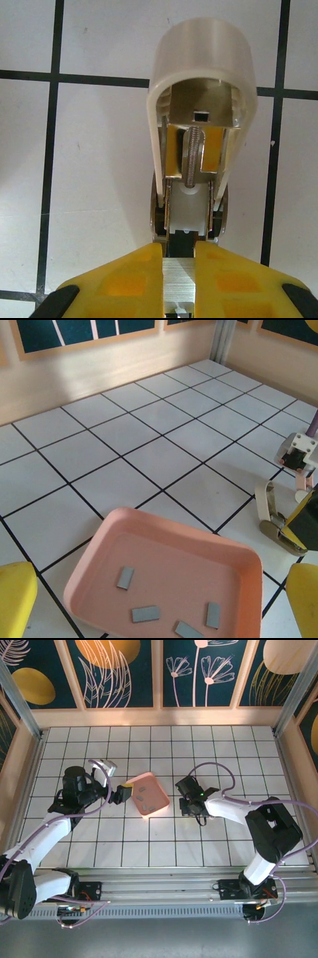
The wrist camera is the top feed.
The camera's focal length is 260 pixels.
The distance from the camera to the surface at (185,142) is 7.0 cm.
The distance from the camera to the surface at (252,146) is 11.3 cm.
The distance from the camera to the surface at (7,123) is 12.1 cm.
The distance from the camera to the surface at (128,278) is 7.1 cm.
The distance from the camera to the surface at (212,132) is 6.5 cm.
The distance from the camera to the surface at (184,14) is 11.5 cm.
